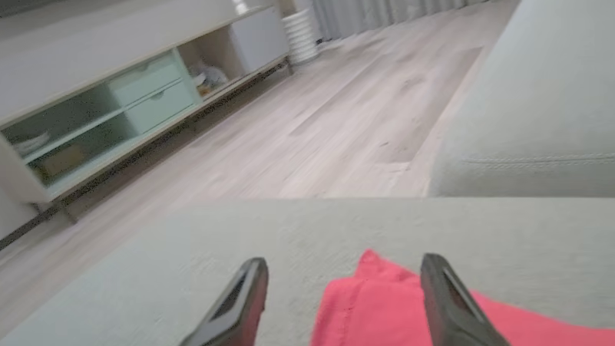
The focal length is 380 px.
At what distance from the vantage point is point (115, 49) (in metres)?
2.346

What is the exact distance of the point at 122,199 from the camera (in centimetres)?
188.5

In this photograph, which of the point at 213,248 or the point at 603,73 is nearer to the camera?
the point at 213,248

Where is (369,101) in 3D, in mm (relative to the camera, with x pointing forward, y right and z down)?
(1862, 298, -334)

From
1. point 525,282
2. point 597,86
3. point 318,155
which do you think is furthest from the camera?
point 318,155

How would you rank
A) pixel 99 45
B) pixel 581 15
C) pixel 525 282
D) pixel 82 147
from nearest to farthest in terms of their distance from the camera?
1. pixel 525 282
2. pixel 581 15
3. pixel 82 147
4. pixel 99 45

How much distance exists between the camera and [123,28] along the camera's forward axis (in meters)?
2.385

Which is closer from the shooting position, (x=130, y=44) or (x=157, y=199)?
(x=157, y=199)

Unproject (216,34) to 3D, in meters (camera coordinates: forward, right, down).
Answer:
(2.650, -0.571, -0.868)

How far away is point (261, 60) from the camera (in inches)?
109.23

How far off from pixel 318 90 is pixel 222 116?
2.226 ft

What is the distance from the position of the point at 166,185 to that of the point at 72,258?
1.651 feet

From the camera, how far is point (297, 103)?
7.528 feet

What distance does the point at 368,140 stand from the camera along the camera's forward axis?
1461 mm

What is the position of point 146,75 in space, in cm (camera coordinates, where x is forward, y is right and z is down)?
(212.0, -82.4, -48.9)

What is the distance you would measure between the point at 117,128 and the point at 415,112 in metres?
1.523

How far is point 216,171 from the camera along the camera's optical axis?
5.718ft

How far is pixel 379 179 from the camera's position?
1157 millimetres

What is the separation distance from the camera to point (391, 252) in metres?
0.267

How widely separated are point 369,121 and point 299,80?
129.6 cm

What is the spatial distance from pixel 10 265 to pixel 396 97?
1.869 meters

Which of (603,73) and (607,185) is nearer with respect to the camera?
(607,185)

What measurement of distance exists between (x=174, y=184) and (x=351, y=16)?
262.0 cm
